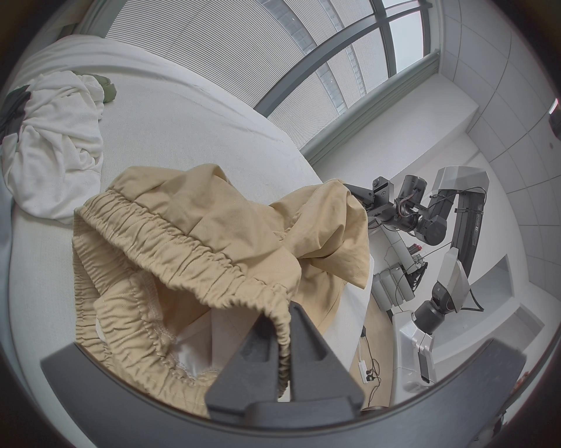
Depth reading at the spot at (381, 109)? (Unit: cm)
~137.0 cm
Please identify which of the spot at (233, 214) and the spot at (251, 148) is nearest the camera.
the spot at (233, 214)
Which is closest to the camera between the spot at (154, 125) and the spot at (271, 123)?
the spot at (154, 125)
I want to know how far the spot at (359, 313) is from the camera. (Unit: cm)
~35.5 cm
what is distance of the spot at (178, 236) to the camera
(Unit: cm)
~7.1 cm
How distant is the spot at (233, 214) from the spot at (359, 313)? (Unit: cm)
~44.2 cm
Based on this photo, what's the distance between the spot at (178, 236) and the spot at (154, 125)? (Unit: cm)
~27.0 cm
